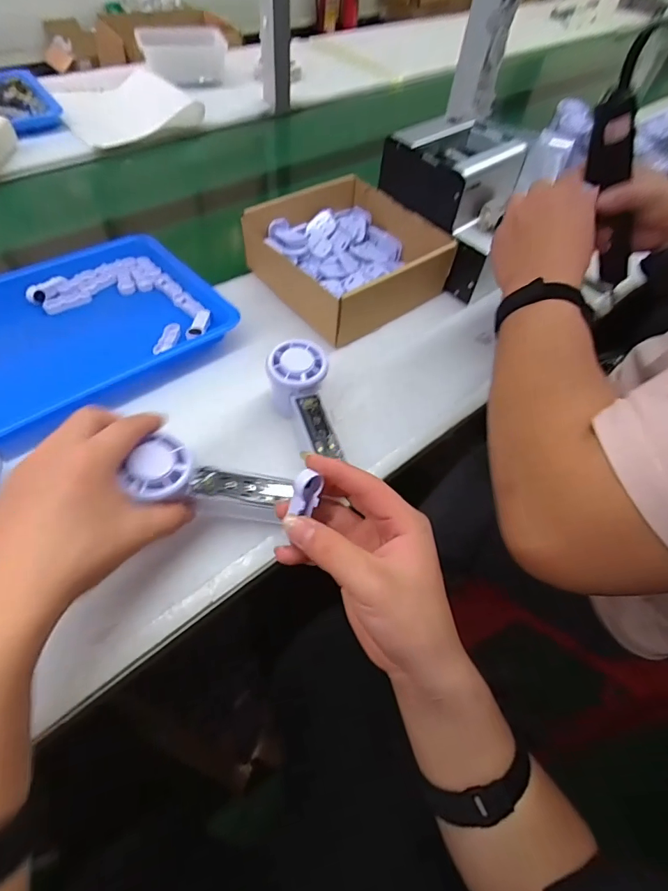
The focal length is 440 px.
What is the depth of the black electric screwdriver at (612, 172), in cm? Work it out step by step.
Edges: (614, 90), (607, 285)
Physical size across the view: about 22.5 cm
Apparent size = sqrt((614 - 607)^2 + (285 - 90)^2) = 195 px
Depth = focal length * physical size / apparent size = 440 * 22.5 / 195 = 50.8 cm
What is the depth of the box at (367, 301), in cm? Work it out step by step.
Edges: (281, 197), (407, 313)
Physical size across the view: about 21.9 cm
Apparent size = sqrt((407 - 281)^2 + (313 - 197)^2) = 171 px
Depth = focal length * physical size / apparent size = 440 * 21.9 / 171 = 56.4 cm
